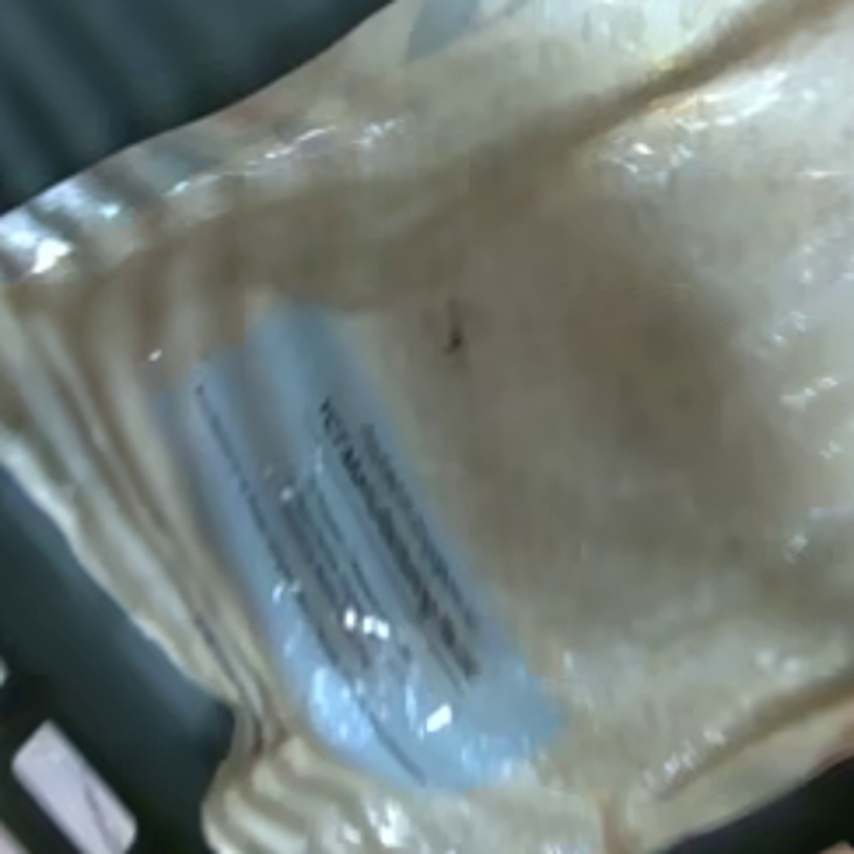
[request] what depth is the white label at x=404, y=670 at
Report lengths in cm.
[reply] 17.5 cm.
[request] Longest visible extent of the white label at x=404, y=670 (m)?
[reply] 0.077 m.
